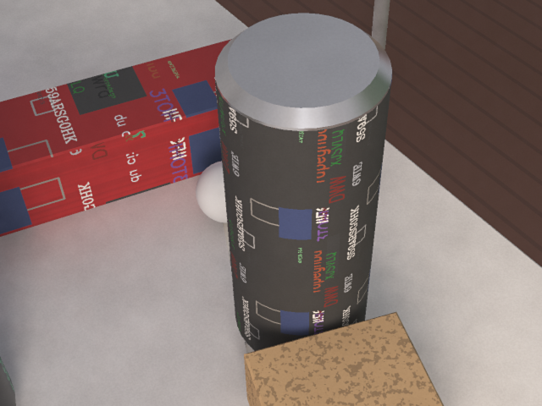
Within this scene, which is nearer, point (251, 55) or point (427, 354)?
point (251, 55)

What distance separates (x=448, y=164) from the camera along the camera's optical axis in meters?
1.577

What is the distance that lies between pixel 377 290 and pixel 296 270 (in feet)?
0.280

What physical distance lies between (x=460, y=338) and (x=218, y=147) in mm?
141

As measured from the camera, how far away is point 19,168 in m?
0.359

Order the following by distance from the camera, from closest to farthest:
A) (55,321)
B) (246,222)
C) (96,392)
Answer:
(246,222)
(96,392)
(55,321)

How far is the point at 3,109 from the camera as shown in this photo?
0.382 meters

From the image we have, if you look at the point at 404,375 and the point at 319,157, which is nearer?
the point at 319,157

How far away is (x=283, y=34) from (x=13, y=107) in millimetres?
172

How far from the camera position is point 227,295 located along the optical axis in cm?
35.9

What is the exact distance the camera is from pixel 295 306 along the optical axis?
0.985 feet

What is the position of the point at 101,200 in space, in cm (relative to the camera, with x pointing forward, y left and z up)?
(39.2, 7.8, 0.1)

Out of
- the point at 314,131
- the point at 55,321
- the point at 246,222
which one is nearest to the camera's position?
the point at 314,131

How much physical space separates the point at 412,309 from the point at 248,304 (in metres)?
0.078

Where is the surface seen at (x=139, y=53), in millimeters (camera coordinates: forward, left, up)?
(473, 73, 83)

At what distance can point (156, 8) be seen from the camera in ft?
1.644

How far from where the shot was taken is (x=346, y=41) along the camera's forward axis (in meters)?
0.257

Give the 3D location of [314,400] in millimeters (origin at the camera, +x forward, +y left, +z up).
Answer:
(288, -15, -67)

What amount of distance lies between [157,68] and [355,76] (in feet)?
0.574

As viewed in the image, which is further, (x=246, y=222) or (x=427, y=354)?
(x=427, y=354)

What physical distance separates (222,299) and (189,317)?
0.052 ft

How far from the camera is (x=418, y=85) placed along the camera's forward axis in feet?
5.681

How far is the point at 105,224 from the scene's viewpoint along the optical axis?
1.270 feet
